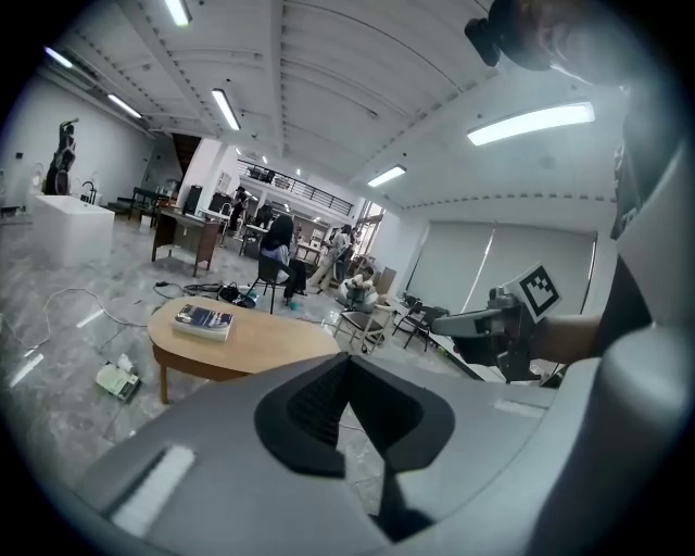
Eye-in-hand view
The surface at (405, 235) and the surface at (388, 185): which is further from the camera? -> The surface at (405, 235).
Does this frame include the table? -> Yep.
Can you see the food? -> Nope.
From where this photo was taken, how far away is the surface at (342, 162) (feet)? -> 11.2 ft.
